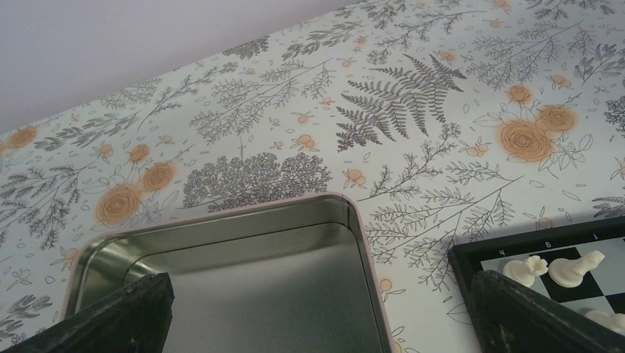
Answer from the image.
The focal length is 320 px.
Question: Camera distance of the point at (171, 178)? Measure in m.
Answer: I'd estimate 0.292 m.

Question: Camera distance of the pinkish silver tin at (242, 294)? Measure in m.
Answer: I'd estimate 0.234 m.

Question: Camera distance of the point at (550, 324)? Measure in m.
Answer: I'd estimate 0.062 m.

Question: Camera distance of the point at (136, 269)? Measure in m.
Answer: I'd estimate 0.243 m.

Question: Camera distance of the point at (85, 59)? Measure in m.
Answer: I'd estimate 0.330 m.

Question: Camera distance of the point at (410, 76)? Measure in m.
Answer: I'd estimate 0.328 m.

